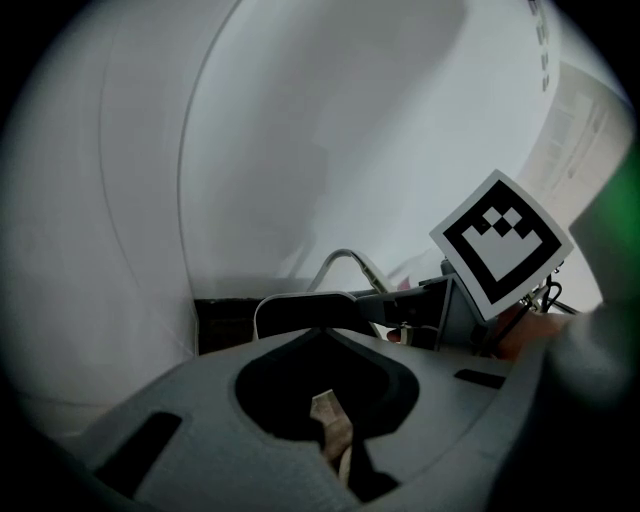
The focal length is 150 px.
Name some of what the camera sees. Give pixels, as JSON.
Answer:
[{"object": "pale strip", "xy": [327, 412]}]

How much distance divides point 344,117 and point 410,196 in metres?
0.217

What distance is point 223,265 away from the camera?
0.776ft

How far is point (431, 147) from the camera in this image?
0.199 meters

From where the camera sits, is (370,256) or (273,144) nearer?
(273,144)

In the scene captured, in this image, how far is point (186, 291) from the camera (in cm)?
21.1

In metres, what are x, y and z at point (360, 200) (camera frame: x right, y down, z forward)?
(0.072, -0.094, 0.244)

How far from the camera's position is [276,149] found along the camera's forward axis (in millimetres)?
145

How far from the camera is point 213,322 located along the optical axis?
12.98 inches

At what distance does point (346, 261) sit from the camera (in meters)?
0.374

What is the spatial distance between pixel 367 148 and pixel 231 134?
170mm

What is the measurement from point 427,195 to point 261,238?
0.367m

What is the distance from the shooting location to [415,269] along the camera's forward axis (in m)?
0.490

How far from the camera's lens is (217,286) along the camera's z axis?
268mm

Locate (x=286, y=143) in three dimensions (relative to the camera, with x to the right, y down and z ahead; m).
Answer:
(-0.035, -0.125, 0.144)

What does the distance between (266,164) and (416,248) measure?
0.525 meters

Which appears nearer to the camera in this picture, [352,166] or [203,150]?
[203,150]

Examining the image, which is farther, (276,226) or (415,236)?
(415,236)
